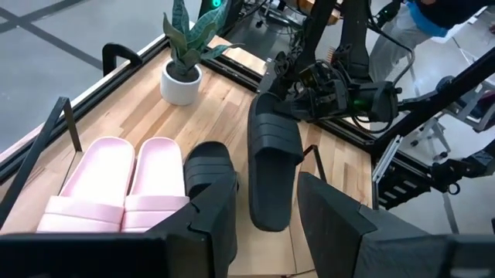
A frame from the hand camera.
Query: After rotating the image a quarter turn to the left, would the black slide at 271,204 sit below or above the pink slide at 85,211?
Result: above
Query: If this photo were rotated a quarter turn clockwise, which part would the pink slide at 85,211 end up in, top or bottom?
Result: top
